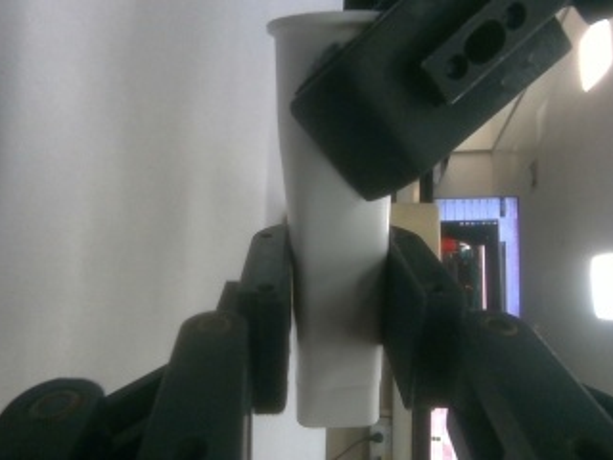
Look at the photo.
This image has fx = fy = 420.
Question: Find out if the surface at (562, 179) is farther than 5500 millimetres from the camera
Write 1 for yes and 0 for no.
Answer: 0

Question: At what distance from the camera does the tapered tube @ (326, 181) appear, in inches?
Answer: 3.1 inches from the camera.

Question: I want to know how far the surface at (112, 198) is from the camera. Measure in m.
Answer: Estimated at 0.135 metres.

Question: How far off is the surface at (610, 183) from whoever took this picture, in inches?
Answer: The surface at (610, 183) sits about 100.7 inches away.

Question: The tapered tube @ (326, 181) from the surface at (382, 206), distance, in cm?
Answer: roughly 1.2 centimetres

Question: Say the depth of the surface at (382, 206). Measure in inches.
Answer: Roughly 3.2 inches from the viewpoint.

